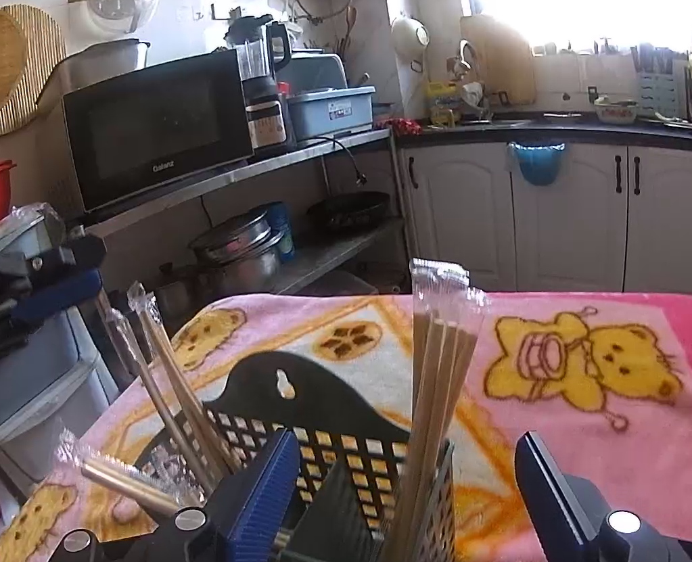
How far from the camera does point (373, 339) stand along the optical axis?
509 millimetres

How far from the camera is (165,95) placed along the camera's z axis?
74.7cm

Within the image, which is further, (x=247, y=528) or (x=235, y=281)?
(x=235, y=281)

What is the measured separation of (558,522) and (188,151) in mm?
891

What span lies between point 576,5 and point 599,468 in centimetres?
200.5

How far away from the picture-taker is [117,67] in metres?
0.711

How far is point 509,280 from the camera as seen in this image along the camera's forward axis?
1.499 meters

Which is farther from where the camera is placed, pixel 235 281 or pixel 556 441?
pixel 235 281

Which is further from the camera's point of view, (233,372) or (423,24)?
(423,24)

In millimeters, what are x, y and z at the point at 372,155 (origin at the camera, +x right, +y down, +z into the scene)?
(93, -493, 1584)

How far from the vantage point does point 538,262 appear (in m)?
1.391

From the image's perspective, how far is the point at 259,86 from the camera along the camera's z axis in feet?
3.474

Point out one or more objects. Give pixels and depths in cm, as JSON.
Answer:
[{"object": "dark perforated utensil basket", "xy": [343, 432], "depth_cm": 20.2}, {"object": "microwave", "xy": [158, 128], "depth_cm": 75.9}, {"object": "pink bear blanket", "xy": [647, 432], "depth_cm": 26.4}]

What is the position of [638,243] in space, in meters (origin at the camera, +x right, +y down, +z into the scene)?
(0.952, -0.155, 1.125)

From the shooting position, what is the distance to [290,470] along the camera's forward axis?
0.365ft

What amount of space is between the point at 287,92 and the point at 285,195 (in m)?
0.498

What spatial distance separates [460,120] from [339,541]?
1.751 m

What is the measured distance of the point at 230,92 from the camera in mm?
816
